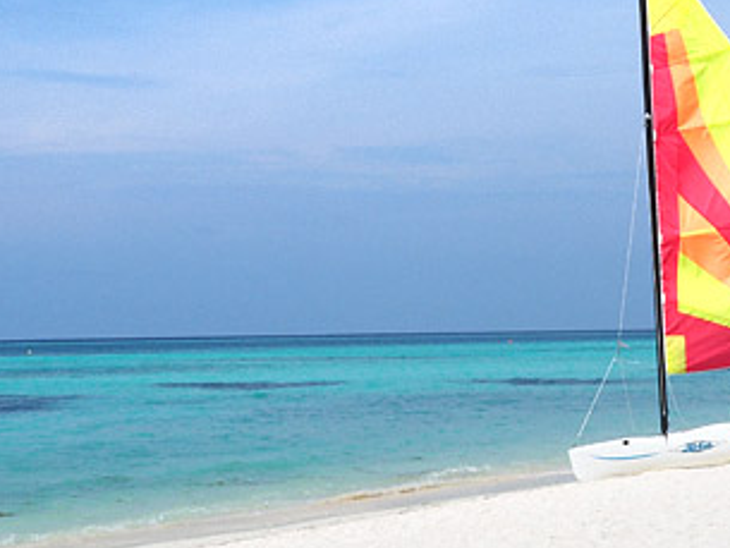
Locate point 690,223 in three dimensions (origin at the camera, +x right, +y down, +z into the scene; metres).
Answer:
(4.07, -0.62, 16.48)

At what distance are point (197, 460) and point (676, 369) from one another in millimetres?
11097

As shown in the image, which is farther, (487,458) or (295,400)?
(295,400)

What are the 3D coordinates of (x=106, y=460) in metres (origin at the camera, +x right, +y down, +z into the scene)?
(-4.72, 3.40, 25.49)

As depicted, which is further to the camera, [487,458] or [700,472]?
[487,458]

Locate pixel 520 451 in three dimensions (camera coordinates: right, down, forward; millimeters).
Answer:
(2936, 3294, 25309)

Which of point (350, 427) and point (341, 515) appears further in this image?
point (350, 427)

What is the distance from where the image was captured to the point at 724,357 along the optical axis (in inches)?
655

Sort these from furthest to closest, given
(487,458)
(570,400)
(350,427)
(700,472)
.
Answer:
(570,400)
(350,427)
(487,458)
(700,472)

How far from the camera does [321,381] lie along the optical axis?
59.9 m

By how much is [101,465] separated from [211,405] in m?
18.3

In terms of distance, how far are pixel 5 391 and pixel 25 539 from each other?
40095 millimetres

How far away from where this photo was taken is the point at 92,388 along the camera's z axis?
183 feet

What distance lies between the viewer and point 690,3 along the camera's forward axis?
639 inches

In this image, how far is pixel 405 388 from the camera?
172ft

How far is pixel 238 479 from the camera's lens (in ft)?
71.5

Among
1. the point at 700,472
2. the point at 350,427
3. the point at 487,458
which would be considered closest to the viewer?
the point at 700,472

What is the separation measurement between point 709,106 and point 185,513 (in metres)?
8.58

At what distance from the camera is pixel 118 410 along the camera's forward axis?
4119 cm

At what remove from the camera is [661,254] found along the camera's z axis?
1651 centimetres

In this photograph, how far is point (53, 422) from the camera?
36.4 metres

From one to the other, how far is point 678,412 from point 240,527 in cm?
2003

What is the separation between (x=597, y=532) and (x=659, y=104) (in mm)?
7221
